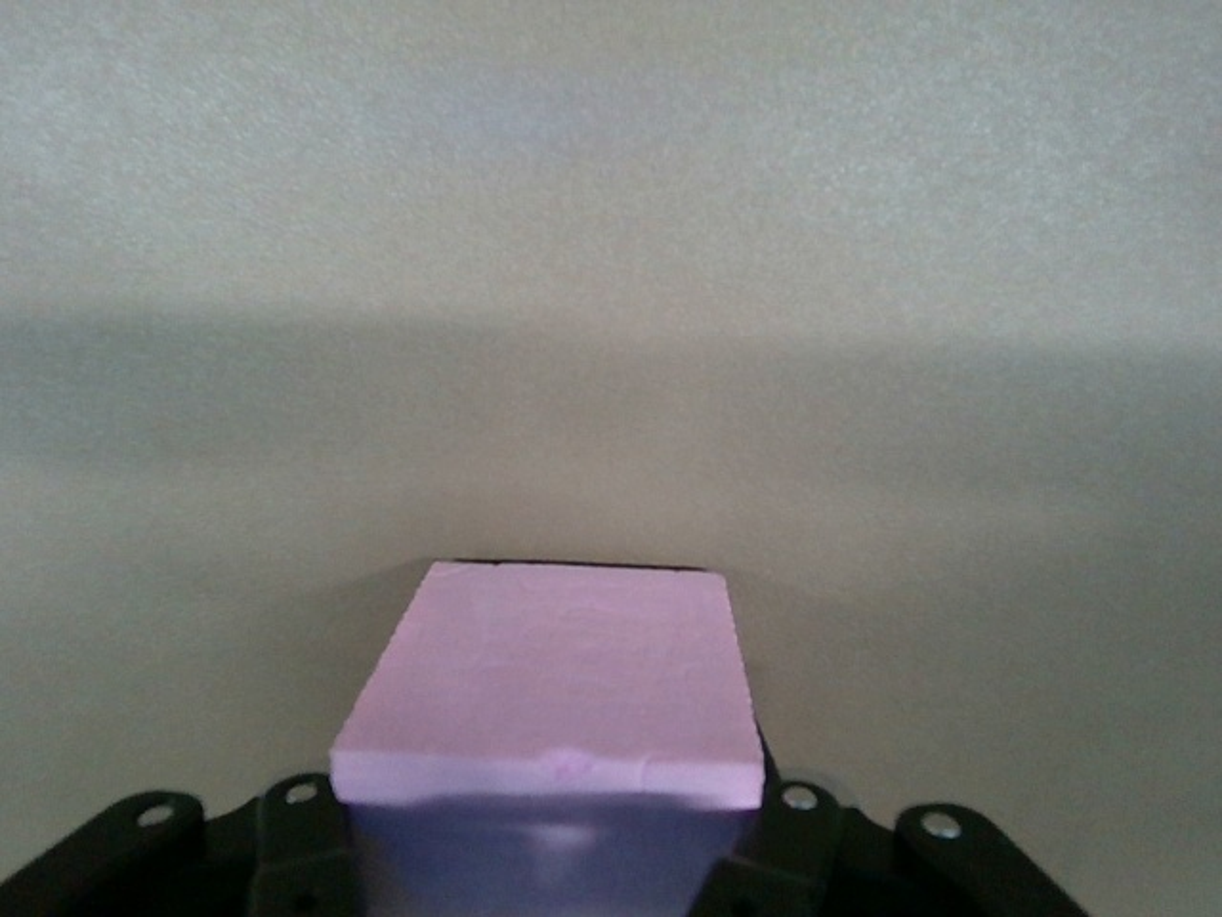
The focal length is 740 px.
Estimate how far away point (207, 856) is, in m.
0.105
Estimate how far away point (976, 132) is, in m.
0.138
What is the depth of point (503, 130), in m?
0.139
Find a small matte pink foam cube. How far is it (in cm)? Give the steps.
Pixel: (554, 721)
Edges: (338, 737), (757, 737)
Apparent size = 757 − 338 = 419 px
Actual size ≈ 6.2 cm
Depth = focal length × actual size ÷ apparent size = 740 × 6.2 ÷ 419 = 10.9 cm
